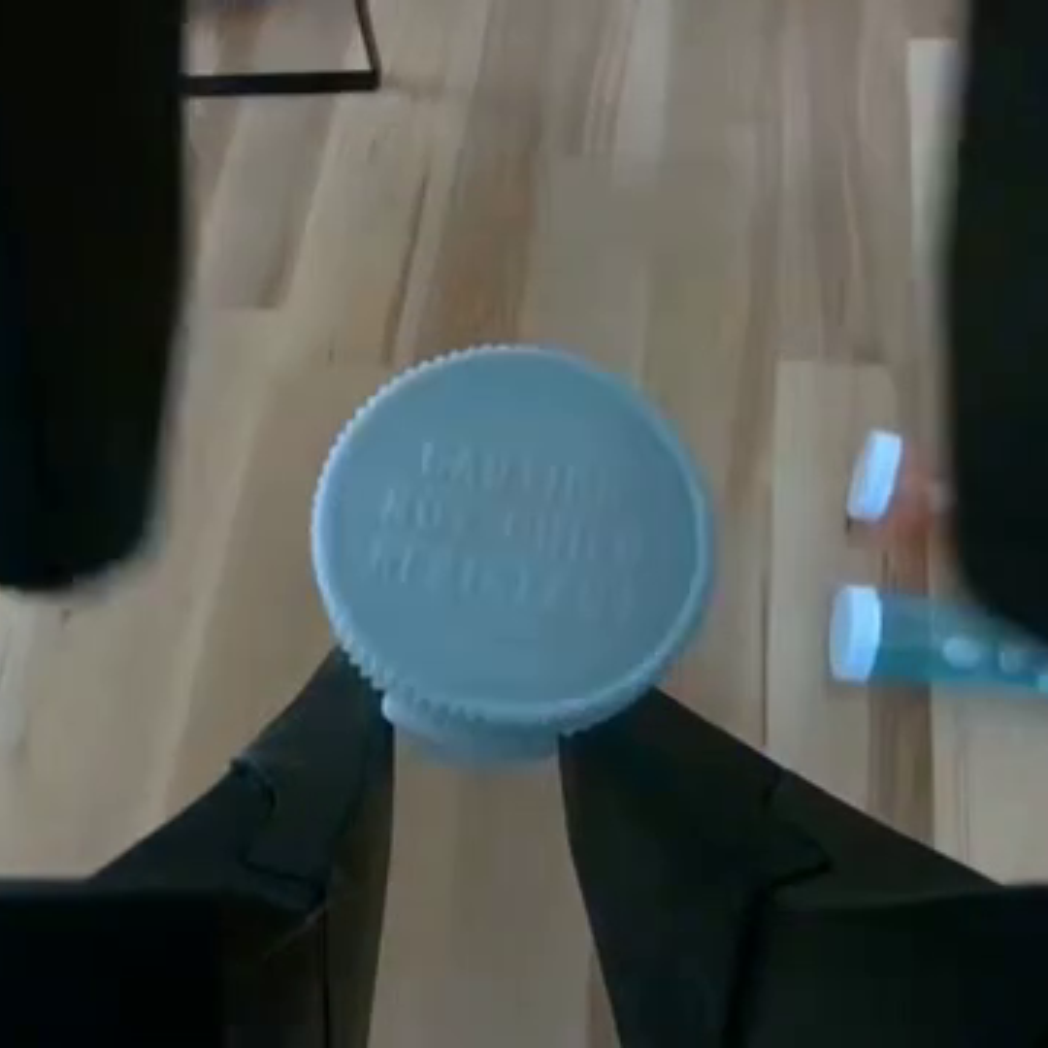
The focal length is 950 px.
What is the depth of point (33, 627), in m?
0.33
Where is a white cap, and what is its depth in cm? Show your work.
Position in the image: (854, 638)
Edge pixels: (855, 586), (855, 682)
Size in the image = 682 - 586 = 96 px
True size: about 2.7 cm
Depth = focal length * true size / size in the image = 950 * 2.7 / 96 = 26.7 cm
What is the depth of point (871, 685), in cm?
26.8
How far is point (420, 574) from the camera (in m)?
0.07
